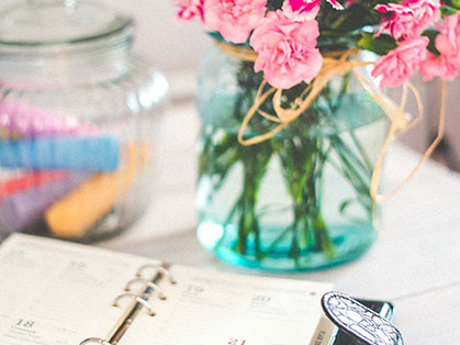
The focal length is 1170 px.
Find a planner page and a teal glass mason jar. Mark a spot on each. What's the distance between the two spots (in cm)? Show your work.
Planner page: at (11, 329), depth: about 65.2 cm
Teal glass mason jar: at (284, 173), depth: about 69.7 cm
Offset across the image: about 18.0 cm
Depth offset = 69.7 - 65.2 = 4.5 cm
Straight-line distance = sqrt(offset across the image^2 + depth offset^2) = sqrt(18.0^2 + 4.5^2) = 18.6 cm
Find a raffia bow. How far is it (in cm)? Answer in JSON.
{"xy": [313, 92], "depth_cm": 66.2}
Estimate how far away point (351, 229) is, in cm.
73.5
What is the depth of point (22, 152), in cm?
76.0
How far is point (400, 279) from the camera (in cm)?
73.0
